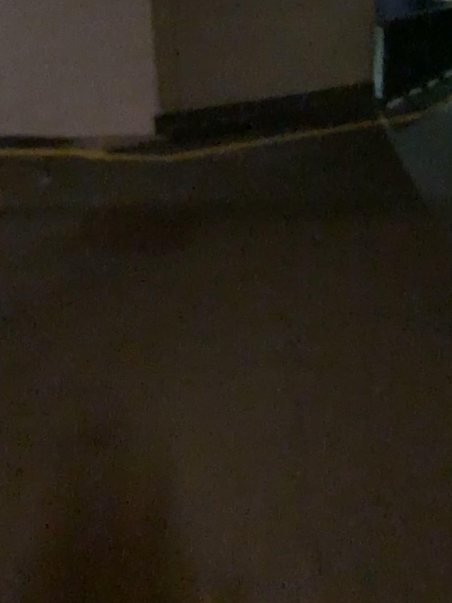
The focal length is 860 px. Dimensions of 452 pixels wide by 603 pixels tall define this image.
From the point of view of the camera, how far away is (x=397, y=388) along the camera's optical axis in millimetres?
3166

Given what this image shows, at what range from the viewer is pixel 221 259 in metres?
4.59

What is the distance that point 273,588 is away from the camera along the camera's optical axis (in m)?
2.21

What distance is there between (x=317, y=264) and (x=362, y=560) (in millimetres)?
2350

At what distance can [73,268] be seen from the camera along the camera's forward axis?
14.8 feet

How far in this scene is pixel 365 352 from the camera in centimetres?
347

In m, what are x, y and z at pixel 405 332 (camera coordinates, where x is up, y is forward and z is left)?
(-0.13, 3.62, -0.76)

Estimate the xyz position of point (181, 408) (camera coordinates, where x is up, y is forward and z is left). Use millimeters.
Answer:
(-374, 3101, 154)

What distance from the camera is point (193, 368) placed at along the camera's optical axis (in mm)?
3411

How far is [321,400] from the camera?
123 inches

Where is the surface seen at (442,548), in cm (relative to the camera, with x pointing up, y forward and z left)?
(-65, 232, -57)

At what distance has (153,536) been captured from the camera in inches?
95.3

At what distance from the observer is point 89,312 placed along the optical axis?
13.0 feet
